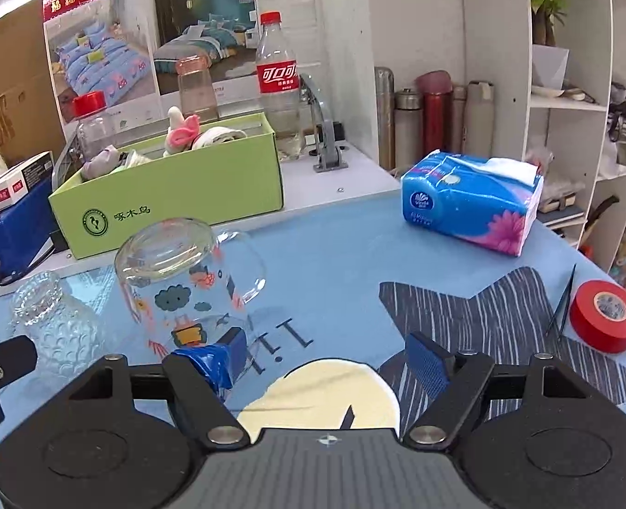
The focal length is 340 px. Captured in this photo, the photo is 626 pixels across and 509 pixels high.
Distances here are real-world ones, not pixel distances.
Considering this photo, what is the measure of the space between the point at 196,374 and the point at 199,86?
1.580 feet

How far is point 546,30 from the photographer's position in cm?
48.6

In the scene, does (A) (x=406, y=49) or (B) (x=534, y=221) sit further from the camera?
(A) (x=406, y=49)

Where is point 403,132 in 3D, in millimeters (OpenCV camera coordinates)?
(184, -251, 661)

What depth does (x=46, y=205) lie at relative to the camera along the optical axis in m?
0.435

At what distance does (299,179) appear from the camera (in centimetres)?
46.2

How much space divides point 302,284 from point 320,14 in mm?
524

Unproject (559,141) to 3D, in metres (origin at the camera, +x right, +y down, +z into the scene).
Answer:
(0.680, -0.316, 0.741)

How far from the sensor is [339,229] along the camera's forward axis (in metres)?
0.361

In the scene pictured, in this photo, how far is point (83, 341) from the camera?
0.216m

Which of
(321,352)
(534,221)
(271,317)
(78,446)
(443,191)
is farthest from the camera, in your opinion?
(534,221)

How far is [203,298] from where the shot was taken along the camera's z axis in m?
0.190

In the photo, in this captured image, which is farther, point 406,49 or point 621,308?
point 406,49

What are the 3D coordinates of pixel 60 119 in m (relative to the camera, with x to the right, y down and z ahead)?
(-0.472, -0.246, 0.476)

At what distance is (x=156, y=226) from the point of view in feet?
0.685

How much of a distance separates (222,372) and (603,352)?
0.867 ft

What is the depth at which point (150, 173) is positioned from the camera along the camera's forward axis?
0.329m

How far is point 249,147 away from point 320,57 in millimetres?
366

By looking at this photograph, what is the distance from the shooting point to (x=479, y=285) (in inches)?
10.57

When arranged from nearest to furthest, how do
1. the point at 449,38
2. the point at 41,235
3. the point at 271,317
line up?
the point at 271,317, the point at 41,235, the point at 449,38

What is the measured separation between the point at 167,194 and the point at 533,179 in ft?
1.220

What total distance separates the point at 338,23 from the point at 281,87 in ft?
0.524

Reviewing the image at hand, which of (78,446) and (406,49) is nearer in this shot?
(78,446)
